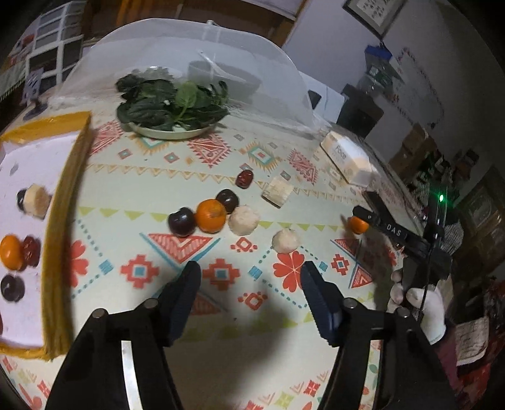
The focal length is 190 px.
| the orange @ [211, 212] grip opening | 3.1 centimeters |
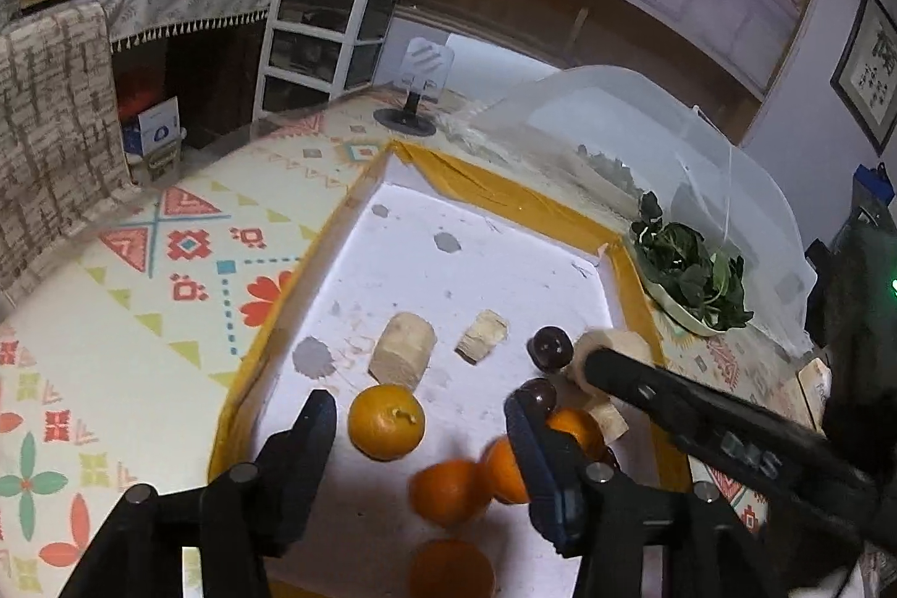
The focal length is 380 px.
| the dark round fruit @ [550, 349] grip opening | 2.7 centimeters |
